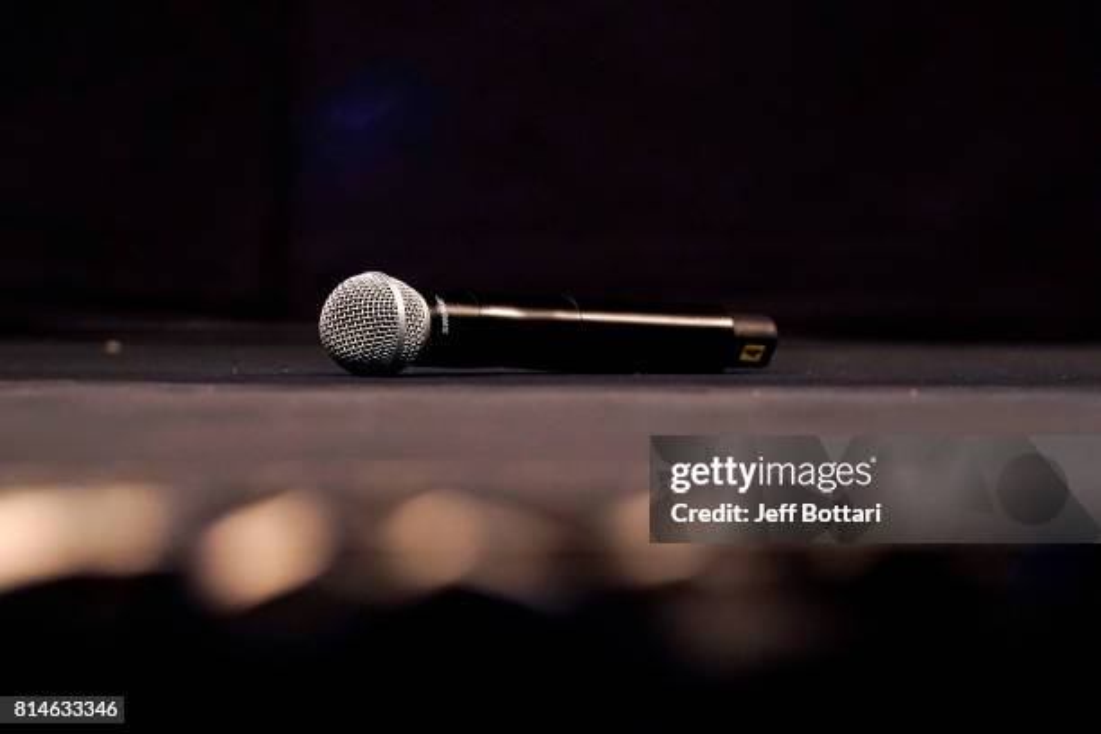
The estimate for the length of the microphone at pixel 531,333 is 9.2 inches.
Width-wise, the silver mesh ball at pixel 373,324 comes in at 2.0 inches.
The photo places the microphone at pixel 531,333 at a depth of 42.3 inches.
